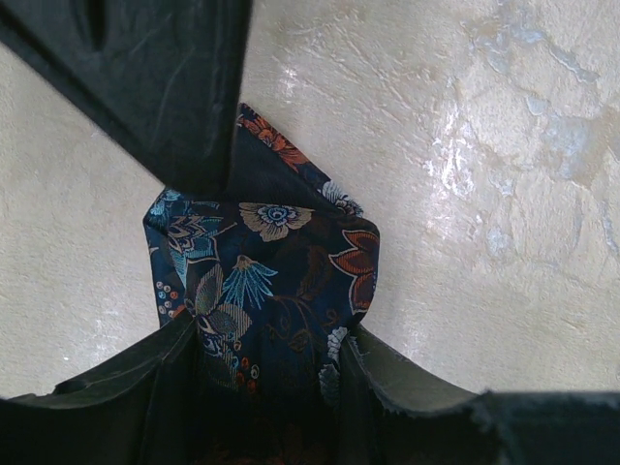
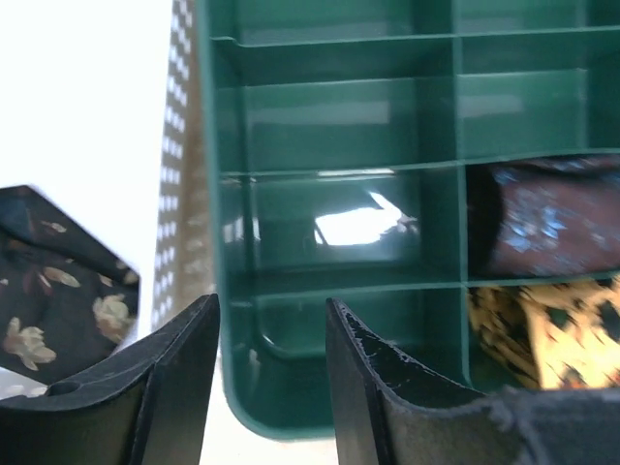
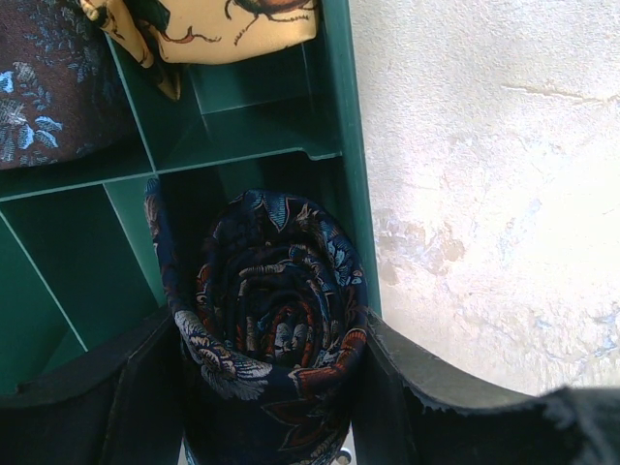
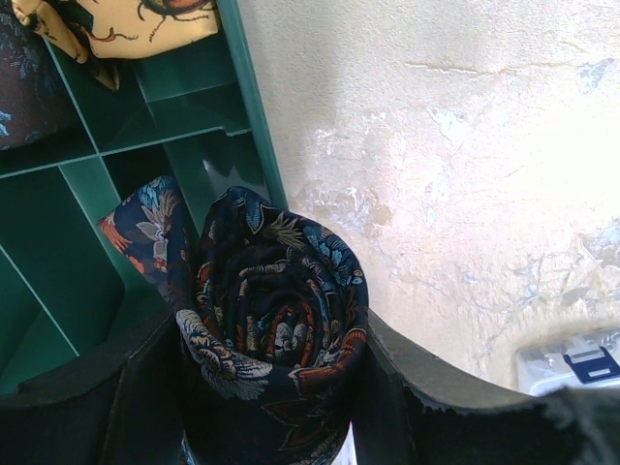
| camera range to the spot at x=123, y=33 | 0.119m |
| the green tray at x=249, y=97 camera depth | 0.129m |
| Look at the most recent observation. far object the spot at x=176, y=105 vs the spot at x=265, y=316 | The spot at x=176, y=105 |
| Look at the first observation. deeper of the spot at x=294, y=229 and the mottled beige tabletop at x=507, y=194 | The mottled beige tabletop at x=507, y=194 |
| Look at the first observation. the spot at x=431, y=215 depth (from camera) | 0.163m |
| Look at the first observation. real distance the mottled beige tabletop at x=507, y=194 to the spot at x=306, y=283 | 0.098m |
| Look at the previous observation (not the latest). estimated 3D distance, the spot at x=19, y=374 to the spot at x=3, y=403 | 0.198m |
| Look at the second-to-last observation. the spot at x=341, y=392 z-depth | 0.101m |
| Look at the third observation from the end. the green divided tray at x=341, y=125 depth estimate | 0.263m |
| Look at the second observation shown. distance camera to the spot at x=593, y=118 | 0.264m |
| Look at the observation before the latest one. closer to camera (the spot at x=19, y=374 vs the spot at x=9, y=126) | The spot at x=9, y=126 |
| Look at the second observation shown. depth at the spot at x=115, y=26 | 0.250m |
